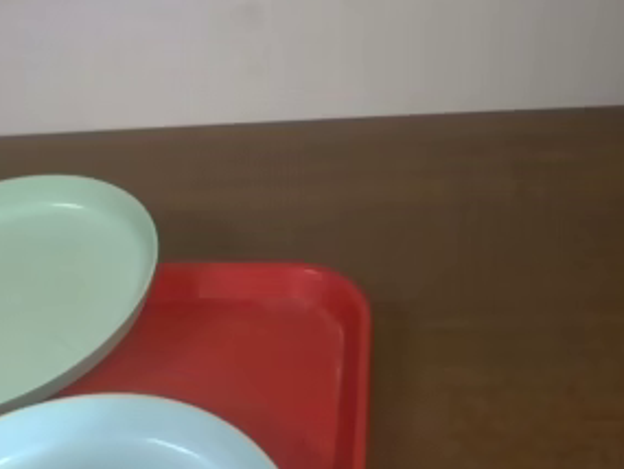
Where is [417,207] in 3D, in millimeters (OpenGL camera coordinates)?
(72, 19, -488)

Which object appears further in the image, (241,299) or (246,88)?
(246,88)

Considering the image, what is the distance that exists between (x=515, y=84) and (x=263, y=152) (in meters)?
0.226

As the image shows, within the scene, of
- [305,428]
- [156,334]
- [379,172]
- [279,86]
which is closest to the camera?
[305,428]

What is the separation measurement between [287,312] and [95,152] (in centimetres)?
29.1

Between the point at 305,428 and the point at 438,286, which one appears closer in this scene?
the point at 305,428

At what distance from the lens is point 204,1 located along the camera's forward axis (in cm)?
58.0

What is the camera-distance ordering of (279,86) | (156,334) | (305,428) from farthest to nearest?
1. (279,86)
2. (156,334)
3. (305,428)

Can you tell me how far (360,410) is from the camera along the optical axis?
0.311 meters

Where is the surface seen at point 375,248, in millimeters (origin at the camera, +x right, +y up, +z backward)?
(40, -9, -448)

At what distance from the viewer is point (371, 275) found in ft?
1.396

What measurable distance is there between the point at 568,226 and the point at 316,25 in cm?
26.8

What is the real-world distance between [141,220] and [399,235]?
6.40 inches

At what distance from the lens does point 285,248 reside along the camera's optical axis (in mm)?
455

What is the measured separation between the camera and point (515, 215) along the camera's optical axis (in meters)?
0.472

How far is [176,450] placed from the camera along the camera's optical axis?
0.302 meters

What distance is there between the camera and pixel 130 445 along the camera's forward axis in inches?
12.10

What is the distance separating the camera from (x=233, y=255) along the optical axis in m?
0.451

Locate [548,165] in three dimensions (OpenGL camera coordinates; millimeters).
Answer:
(176, 52, -529)

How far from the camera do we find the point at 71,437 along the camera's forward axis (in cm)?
31.0

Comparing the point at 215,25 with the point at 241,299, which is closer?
the point at 241,299

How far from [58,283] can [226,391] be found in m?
0.132

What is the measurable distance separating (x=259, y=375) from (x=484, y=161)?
27.3 centimetres
